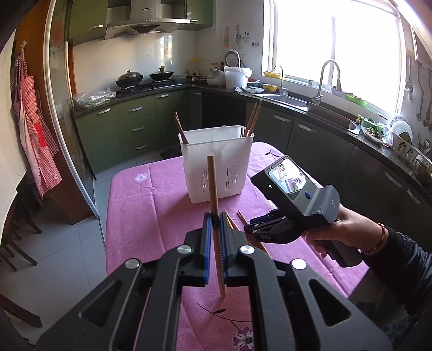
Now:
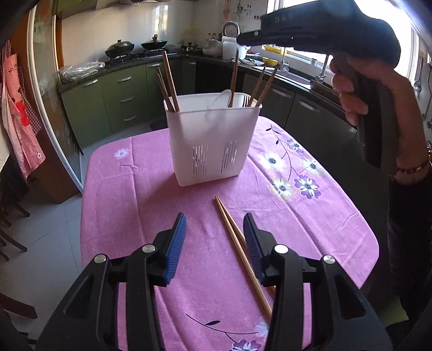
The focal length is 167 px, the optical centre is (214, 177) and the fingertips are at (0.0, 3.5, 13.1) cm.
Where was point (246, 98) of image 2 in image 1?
[242, 129]
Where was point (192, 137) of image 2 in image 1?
[202, 163]
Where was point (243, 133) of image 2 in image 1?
[241, 159]
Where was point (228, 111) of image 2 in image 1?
[226, 141]
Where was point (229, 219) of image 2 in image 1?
[235, 228]
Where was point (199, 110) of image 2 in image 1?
[205, 142]
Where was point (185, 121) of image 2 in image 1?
[196, 150]
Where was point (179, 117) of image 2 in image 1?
[191, 147]
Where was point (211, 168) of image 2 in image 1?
[217, 188]
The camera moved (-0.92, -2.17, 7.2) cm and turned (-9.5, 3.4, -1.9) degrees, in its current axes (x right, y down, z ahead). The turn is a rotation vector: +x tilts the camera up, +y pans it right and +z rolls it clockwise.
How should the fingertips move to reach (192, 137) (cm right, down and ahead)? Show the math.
Match in image 1: (202, 163)
Lens distortion: small
Without the rotation = (202, 163) rotated by (9.5, -3.4, 1.9) degrees = (192, 134)
Parallax in y = 134 − 137 = -3 px, too small to triangulate
Depth by eye ≈ 23.7 cm
Right of the camera = (x − centre x) × depth ÷ focal length = (192 − 214) × 23.7 ÷ 167 = -3.1 cm
Down from the camera = (y − centre y) × depth ÷ focal length = (137 − 177) × 23.7 ÷ 167 = -5.7 cm
From the fingertips = (right, down, depth) − fingertips = (-3.1, -5.7, 23.7) − (0.0, 3.5, 13.1) = (-3.1, -9.2, 10.6) cm
Would the fingertips close on that exact spot? no
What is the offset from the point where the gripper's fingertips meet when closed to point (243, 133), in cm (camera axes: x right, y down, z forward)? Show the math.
Match in image 1: (241, 159)
Lens distortion: too large to triangulate
Depth by eye ≈ 26.2 cm
Right of the camera ≈ 4.9 cm
Down from the camera ≈ -7.0 cm
From the fingertips = (right, down, depth) − fingertips = (4.9, -7.0, 26.2) − (0.0, 3.5, 13.1) = (4.9, -10.5, 13.1) cm
Would the fingertips close on that exact spot? no
